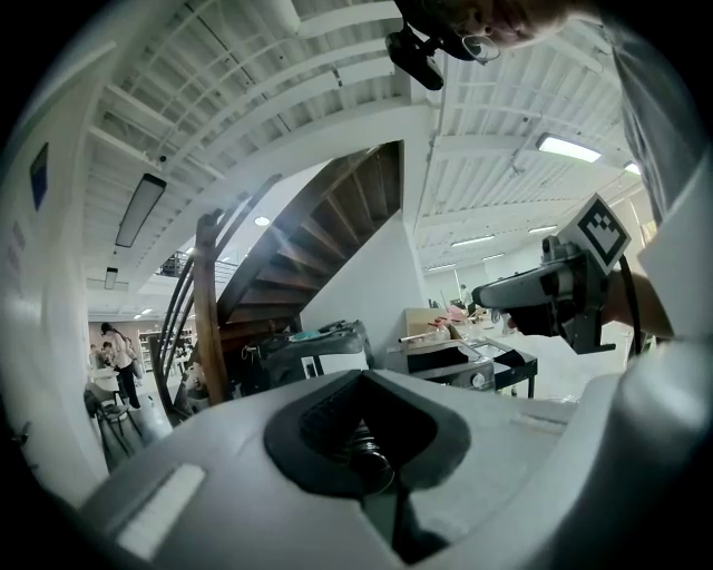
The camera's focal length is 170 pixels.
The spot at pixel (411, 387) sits 79 mm from the camera.
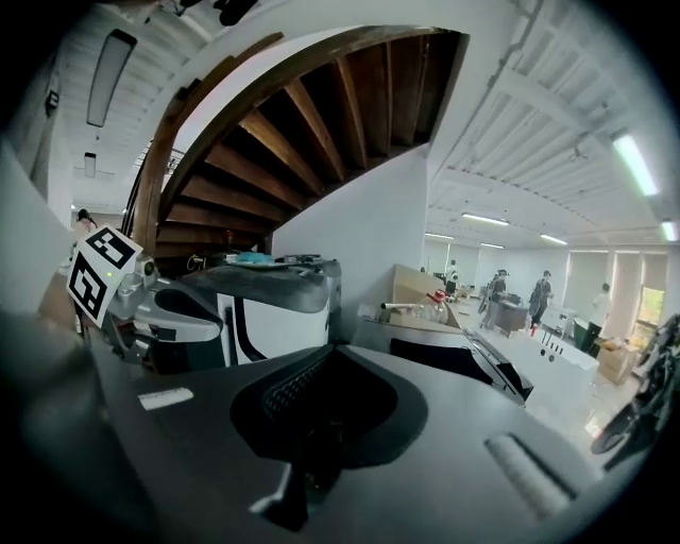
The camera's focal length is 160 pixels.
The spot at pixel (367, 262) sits 1720 mm from the camera.
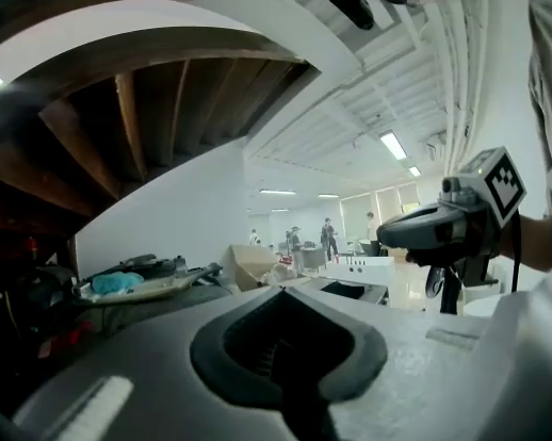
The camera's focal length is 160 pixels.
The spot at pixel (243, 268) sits 1465 mm from the camera.
